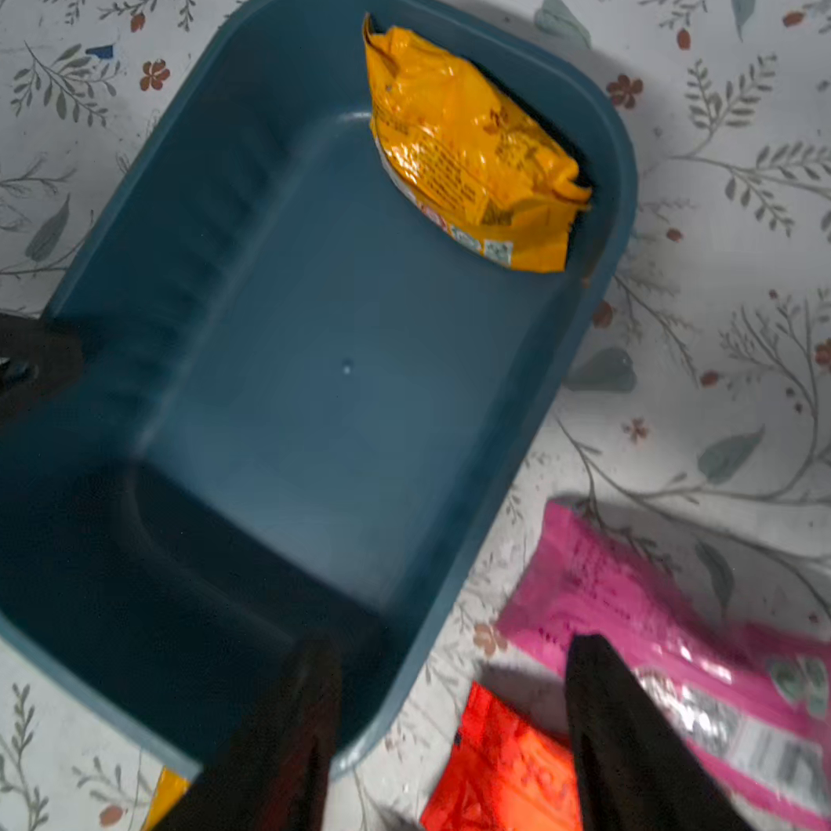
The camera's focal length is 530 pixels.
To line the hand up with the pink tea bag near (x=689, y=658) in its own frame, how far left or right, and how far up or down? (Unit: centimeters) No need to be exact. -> right 7, then down 7
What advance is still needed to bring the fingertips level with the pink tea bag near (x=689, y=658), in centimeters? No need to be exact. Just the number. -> 5
